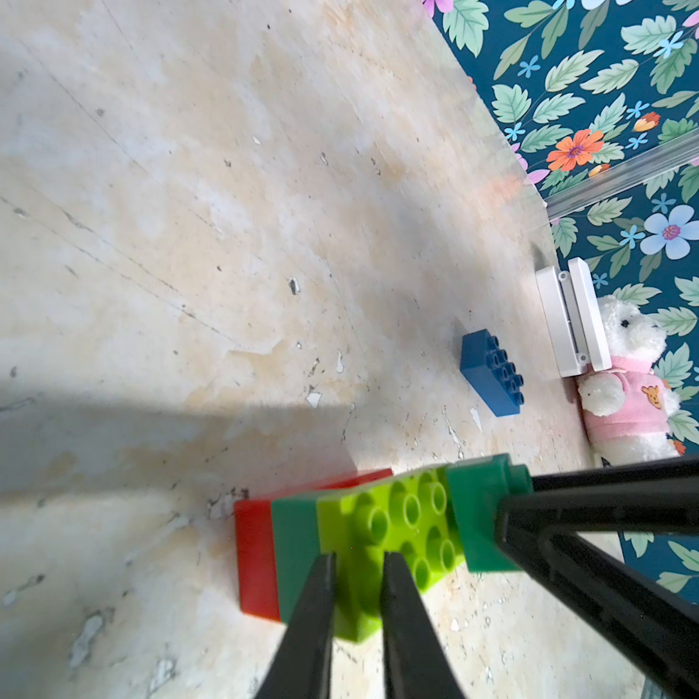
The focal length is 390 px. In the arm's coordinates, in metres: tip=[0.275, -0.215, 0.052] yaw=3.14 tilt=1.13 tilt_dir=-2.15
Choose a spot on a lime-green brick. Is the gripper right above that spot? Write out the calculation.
Lime-green brick: pixel (393, 526)
Going straight down, the gripper lands at: (362, 572)
Offset right in the picture: about 0.002 m
Offset up in the picture: about 0.010 m
Picture right, in the arm's axes = (cos(yaw), sin(yaw)) = (cos(3.14), sin(3.14)) = (-1.000, 0.002)
Picture up, in the arm's axes = (-sin(yaw), cos(yaw)) = (-0.002, -1.000)
Move = offset right * picture right + offset up * picture up = 0.002 * (-1.000, 0.002) + 0.010 * (-0.002, -1.000) = (-0.002, -0.010) m
Goal = tip + move = (0.275, -0.215) + (-0.002, -0.010) = (0.273, -0.225) m
Length of the move = sqrt((-0.002)^2 + (-0.010)^2) = 0.010 m
Lined up (within 0.02 m)? 0.010 < 0.02, so yes
